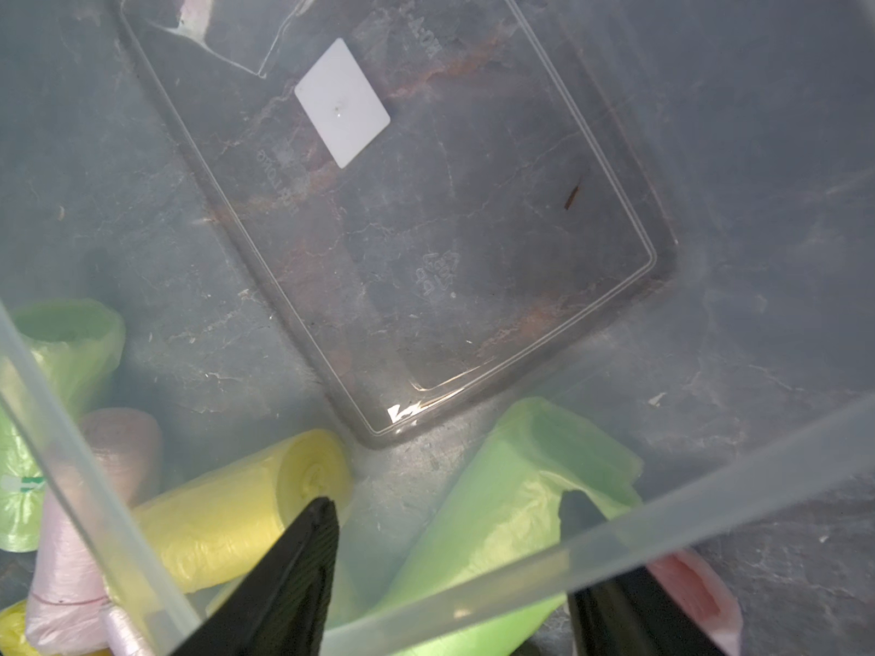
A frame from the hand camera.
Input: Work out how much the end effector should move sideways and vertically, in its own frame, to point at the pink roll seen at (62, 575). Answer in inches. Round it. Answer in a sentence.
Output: The sideways and vertical offset from the gripper's axis to the pink roll seen at (62, 575) is 9 inches to the left and 5 inches down.
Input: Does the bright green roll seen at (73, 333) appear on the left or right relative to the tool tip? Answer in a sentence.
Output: To bring the tool in line with the bright green roll seen at (73, 333), nudge it left.
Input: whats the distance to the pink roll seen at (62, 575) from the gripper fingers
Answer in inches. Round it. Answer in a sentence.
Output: The gap between the jaw tips and the pink roll seen at (62, 575) is about 10 inches.
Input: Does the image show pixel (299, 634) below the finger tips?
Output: Yes.
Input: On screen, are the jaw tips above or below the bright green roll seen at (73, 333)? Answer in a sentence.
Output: In the photo, the jaw tips are below the bright green roll seen at (73, 333).
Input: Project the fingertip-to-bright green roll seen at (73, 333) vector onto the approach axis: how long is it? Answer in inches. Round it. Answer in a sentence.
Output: Depth-wise, along the approach, the bright green roll seen at (73, 333) lies in front of the fingers by 4 inches.
